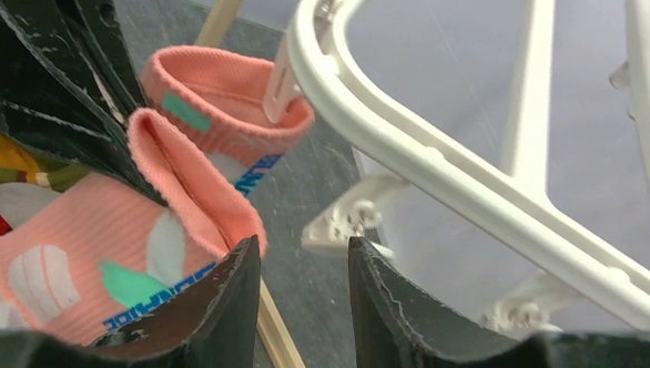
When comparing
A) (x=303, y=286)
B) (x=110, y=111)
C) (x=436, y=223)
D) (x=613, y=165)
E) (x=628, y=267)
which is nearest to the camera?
(x=628, y=267)

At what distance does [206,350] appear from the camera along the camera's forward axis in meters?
0.072

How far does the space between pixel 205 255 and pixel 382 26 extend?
782 millimetres

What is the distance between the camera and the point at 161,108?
0.191m

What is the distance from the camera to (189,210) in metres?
0.184

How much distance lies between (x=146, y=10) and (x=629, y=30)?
2.277 feet

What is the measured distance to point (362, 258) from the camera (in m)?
0.122

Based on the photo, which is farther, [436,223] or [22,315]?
[436,223]

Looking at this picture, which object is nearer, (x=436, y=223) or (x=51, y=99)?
(x=51, y=99)

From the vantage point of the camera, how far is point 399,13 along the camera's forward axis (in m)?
0.867

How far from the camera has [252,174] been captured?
0.217 m

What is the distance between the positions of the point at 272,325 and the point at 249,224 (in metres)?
0.382

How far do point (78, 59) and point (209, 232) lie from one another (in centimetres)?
8.3

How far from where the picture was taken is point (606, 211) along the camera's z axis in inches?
21.36

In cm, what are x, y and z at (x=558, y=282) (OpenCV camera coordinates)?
(7.9, 3.3, 16.4)

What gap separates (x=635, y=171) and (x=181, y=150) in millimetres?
518

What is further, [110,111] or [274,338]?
[274,338]

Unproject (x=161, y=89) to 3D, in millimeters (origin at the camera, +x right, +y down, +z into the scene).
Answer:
(-65, -37, 187)

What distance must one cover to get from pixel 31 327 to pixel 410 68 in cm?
70.3

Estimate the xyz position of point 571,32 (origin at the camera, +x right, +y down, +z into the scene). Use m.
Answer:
(0.306, -0.188, 0.606)

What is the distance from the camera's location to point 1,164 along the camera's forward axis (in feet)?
1.481

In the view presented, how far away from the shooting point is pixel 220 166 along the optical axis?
0.205 meters

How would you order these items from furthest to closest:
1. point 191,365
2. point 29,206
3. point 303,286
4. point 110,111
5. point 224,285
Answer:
point 303,286
point 29,206
point 110,111
point 224,285
point 191,365
